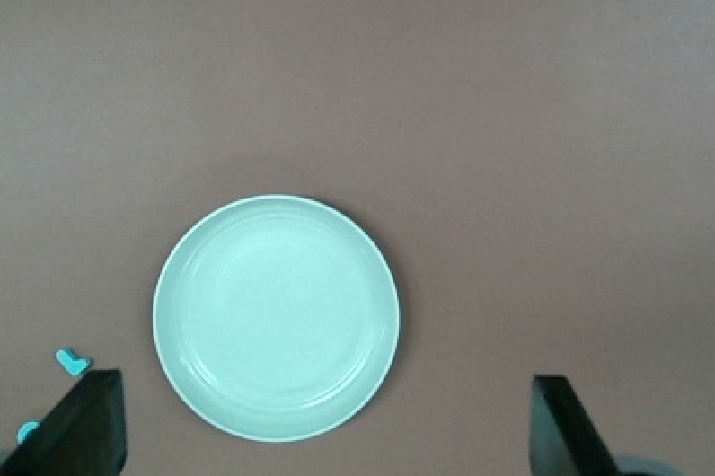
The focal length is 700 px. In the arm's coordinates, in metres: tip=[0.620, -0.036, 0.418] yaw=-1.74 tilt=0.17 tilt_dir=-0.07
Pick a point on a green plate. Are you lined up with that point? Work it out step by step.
Green plate: pixel (275, 317)
Where the gripper would land: (371, 238)
Gap right in the image ≈ -0.081 m
Gap up in the image ≈ -0.067 m
Image right, in the arm's axes = (cos(yaw), sin(yaw)) = (cos(-1.74), sin(-1.74)) = (-0.168, -0.986)
Image up, in the arm's axes = (-sin(yaw), cos(yaw)) = (0.986, -0.168)
Move = gap right × image right + gap up × image up = -0.081 × (-0.168, -0.986) + (-0.067) × (0.986, -0.168) = (-0.052, 0.091) m
Goal = tip + move = (0.620, -0.036) + (-0.052, 0.091) = (0.568, 0.055) m
Length of the move = √((-0.052)² + 0.091²) = 0.105 m
Lined up (within 0.02 m)? 0.105 ≥ 0.02, so no
